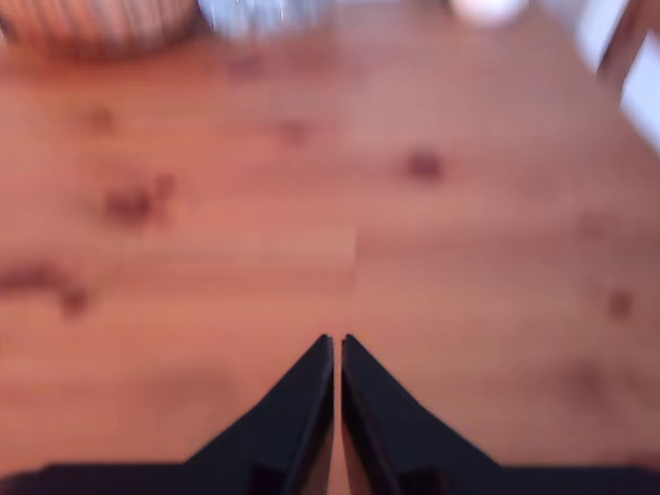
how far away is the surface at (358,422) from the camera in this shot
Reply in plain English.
10.0 cm, roughly.
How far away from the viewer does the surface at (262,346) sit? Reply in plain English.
It's 27.1 cm away.
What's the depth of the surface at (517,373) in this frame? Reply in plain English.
Somewhere near 24.9 cm.
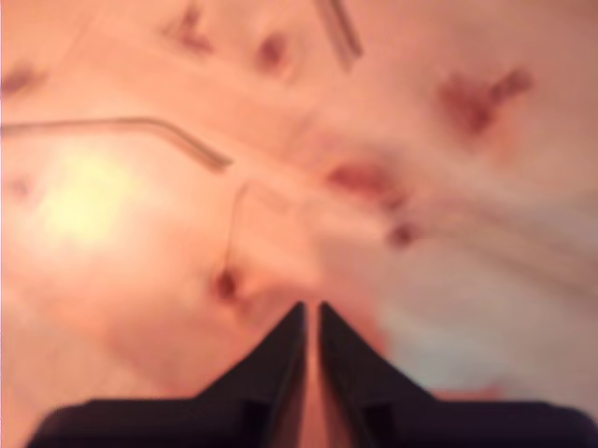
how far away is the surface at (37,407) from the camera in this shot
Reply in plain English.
24.1 cm, roughly.
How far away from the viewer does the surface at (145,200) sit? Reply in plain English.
It's 27.1 cm away.
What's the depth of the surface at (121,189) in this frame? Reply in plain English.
Somewhere near 27.6 cm.
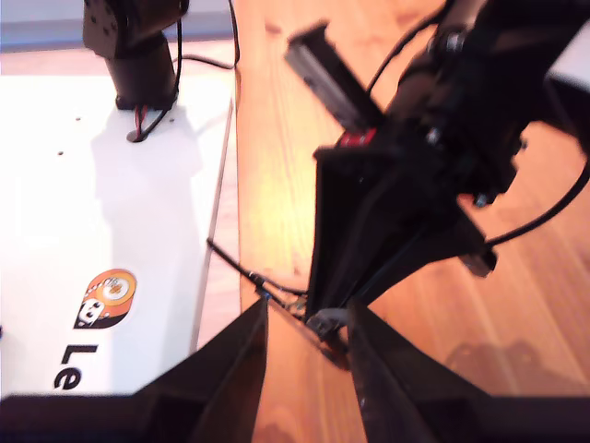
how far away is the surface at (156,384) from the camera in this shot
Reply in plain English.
8.2 cm, roughly.
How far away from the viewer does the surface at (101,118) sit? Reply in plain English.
It's 42.0 cm away.
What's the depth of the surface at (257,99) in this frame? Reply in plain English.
Somewhere near 48.3 cm.
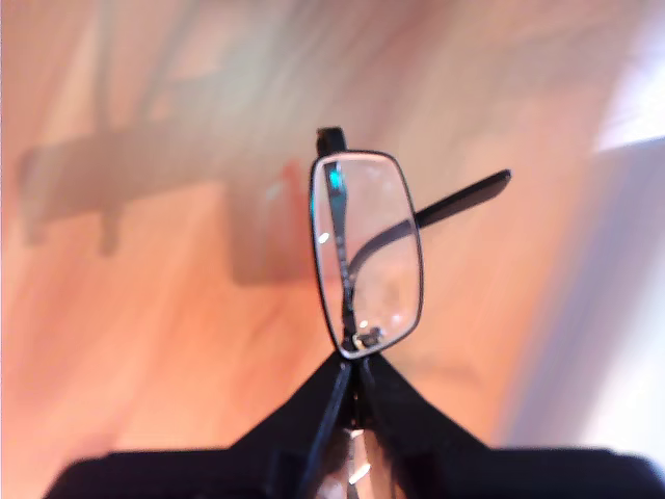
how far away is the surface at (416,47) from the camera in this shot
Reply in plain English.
15.9 cm, roughly.
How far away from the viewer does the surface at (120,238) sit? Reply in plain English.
It's 14.3 cm away.
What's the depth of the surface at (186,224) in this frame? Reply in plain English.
Somewhere near 14.8 cm.
